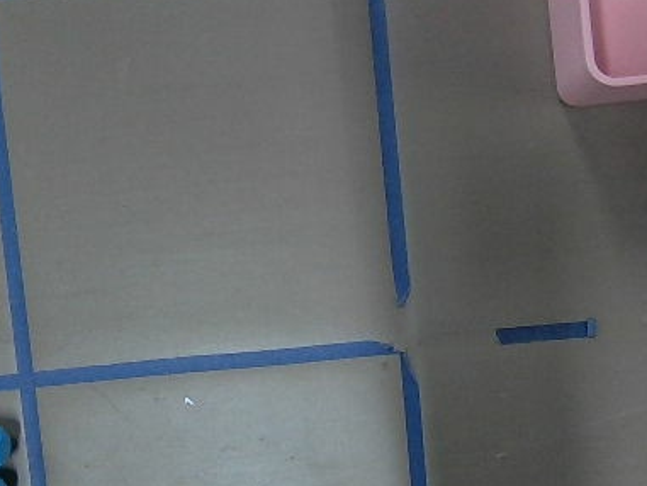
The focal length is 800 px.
In camera coordinates, the spot at pixel <225, 293> has a depth of 50.4 centimeters.
In camera coordinates, the spot at pixel <338, 220> has a depth of 49.7 centimeters.
In camera coordinates, the spot at pixel <189, 389> has a depth of 50.7 centimeters.
In camera coordinates, the spot at pixel <491, 157> has a depth of 48.7 centimeters.
